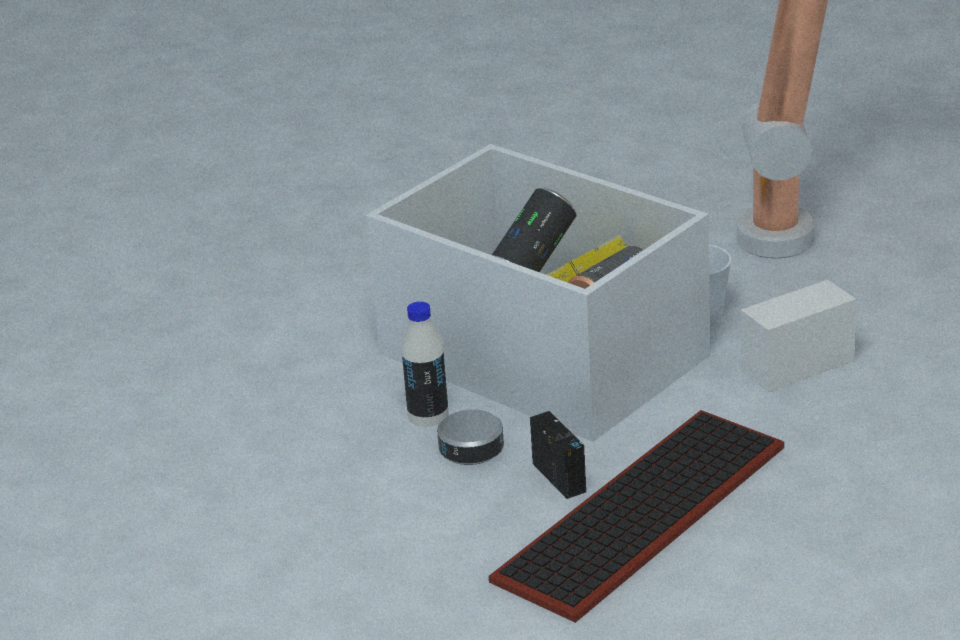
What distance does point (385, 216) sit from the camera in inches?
115.09

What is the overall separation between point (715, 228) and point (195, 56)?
3.848 feet

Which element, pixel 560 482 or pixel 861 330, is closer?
pixel 560 482

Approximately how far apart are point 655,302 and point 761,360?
6.71 inches

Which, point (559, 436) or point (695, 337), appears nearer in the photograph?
point (559, 436)

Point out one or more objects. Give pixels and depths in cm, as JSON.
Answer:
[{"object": "bottle", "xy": [424, 368], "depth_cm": 280.7}, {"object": "can", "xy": [537, 230], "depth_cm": 285.1}]

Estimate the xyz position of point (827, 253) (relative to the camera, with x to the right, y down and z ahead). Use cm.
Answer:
(51.3, -9.8, 318.5)

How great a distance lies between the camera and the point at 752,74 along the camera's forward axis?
12.282 ft

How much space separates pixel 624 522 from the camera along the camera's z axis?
8.574ft

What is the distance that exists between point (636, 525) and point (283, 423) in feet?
1.773

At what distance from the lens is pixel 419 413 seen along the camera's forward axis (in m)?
2.844

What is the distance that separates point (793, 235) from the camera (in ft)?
10.388

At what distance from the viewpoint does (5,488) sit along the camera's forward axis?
109.90 inches

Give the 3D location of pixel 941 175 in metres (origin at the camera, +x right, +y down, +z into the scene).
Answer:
(0.722, -0.226, 3.375)

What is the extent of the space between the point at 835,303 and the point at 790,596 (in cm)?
51.6

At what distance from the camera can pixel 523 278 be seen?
9.024 feet

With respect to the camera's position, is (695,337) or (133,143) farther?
(133,143)

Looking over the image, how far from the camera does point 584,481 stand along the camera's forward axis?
2.691 metres
